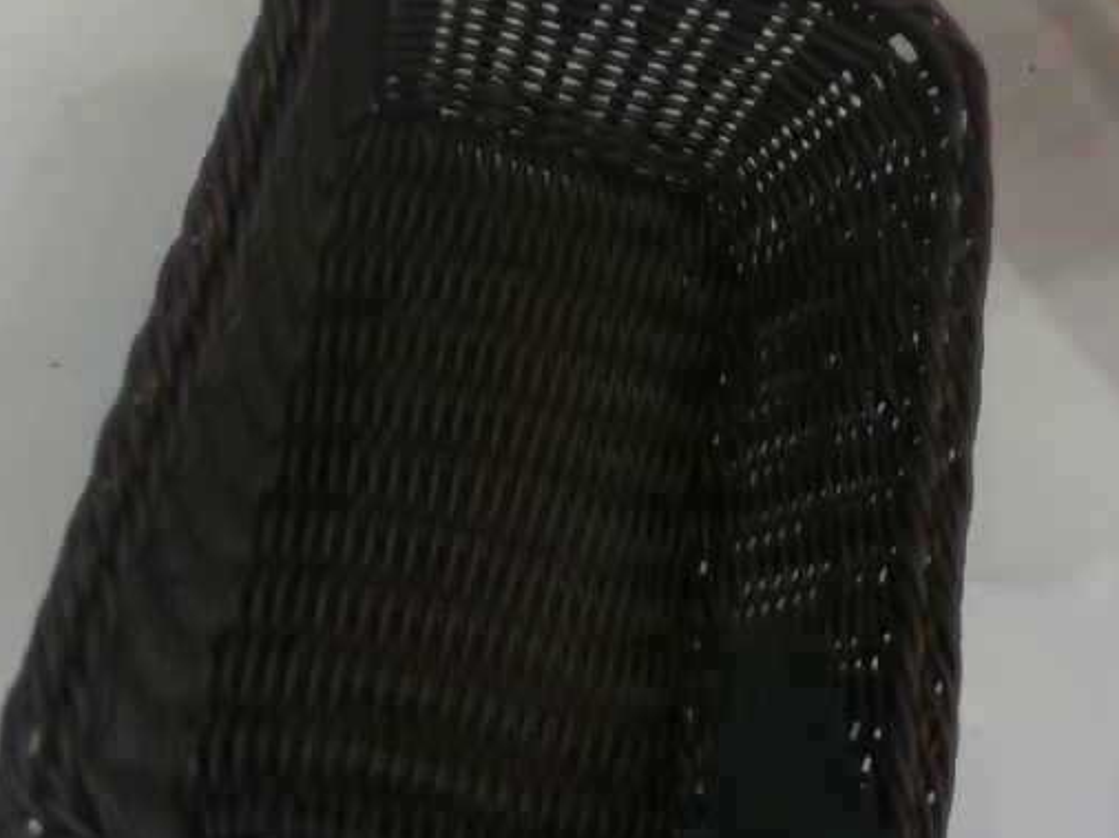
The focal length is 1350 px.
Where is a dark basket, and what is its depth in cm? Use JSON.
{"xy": [529, 449], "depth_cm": 41.1}
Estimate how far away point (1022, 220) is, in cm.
51.6
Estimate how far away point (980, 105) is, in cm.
39.5
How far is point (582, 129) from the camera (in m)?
0.457
